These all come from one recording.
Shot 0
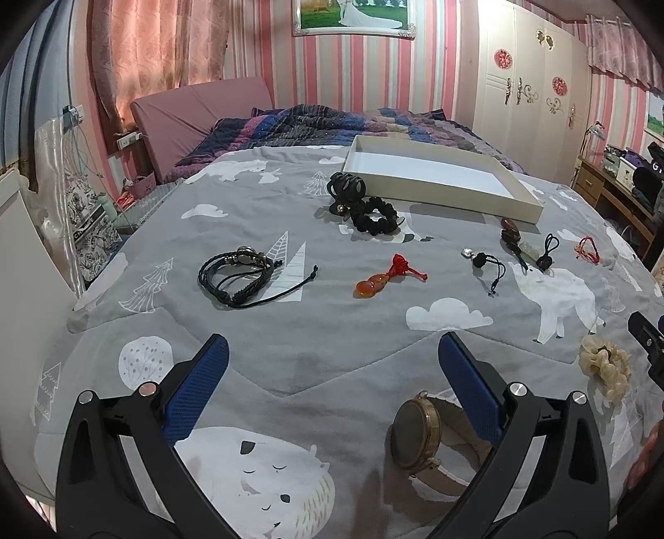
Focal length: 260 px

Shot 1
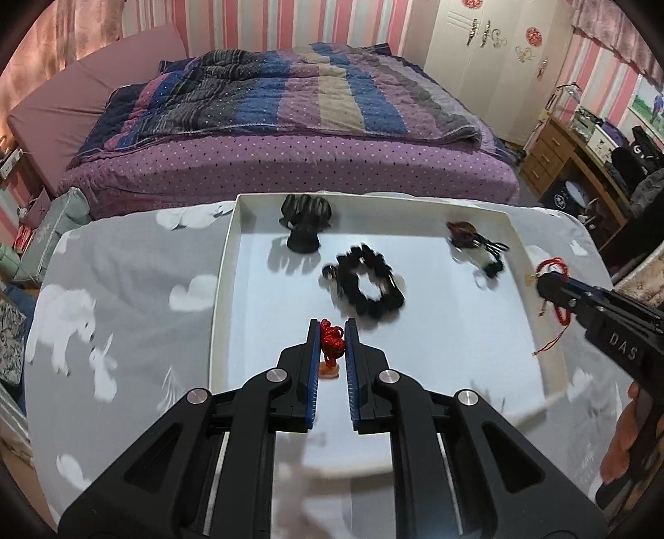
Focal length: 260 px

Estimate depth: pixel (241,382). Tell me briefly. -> About 17.7 centimeters.
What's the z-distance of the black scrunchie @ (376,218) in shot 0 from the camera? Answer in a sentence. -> The black scrunchie @ (376,218) in shot 0 sits about 31.2 centimeters away.
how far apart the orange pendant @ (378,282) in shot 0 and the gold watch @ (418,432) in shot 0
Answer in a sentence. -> That's roughly 13.9 centimeters.
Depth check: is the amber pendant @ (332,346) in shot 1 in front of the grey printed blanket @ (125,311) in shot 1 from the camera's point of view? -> yes
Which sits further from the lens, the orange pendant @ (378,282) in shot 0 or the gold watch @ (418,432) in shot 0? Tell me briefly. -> The orange pendant, by depth.
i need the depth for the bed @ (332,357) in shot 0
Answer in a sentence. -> The bed @ (332,357) in shot 0 sits about 17.5 centimeters away.
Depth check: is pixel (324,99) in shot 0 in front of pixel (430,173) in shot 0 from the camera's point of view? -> no
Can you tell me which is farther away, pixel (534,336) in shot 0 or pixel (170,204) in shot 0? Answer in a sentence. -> Pixel (170,204) in shot 0, it's more distant.
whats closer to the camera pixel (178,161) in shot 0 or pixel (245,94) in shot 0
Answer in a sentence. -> It's pixel (178,161) in shot 0.
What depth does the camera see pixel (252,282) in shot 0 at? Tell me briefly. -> 21.5 centimeters.
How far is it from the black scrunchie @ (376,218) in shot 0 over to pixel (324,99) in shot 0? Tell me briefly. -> About 292.3 centimeters, straight-line.
